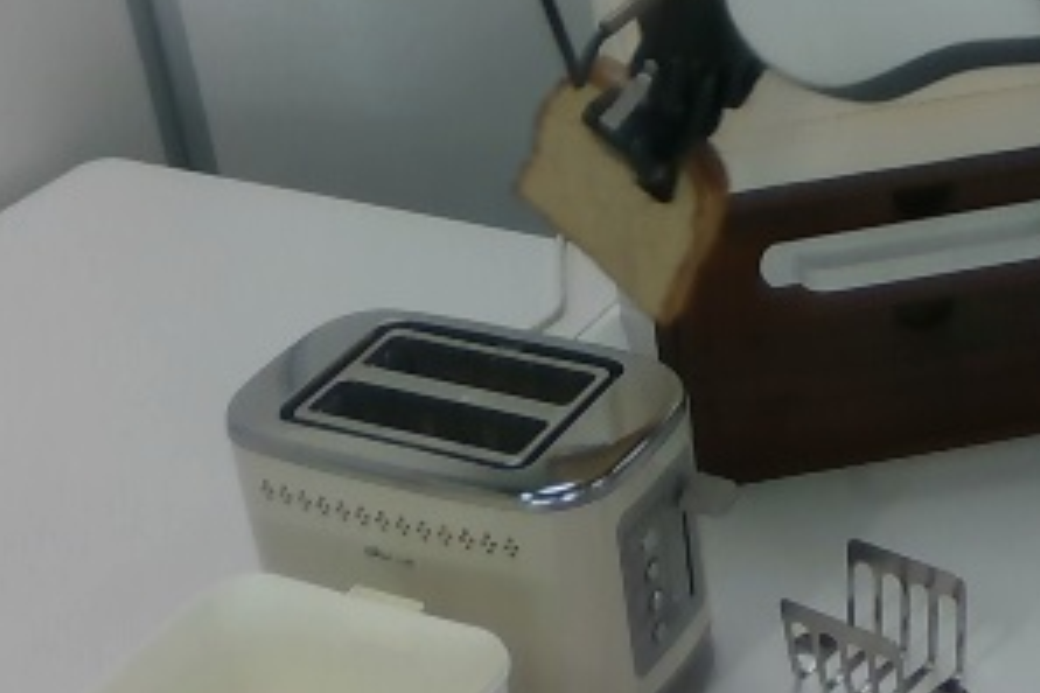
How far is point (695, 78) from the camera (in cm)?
97.0
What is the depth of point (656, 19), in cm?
93.3
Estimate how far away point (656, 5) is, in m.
0.928
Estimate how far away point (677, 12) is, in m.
0.922
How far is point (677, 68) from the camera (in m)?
0.950
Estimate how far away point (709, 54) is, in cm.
93.6
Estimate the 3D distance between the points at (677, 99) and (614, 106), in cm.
3.3
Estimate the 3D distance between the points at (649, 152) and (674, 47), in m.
0.064
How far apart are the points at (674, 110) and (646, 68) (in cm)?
4.6
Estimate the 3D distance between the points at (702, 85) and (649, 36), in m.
0.039
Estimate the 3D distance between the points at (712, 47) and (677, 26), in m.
0.018
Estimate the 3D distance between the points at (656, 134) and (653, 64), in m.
0.061
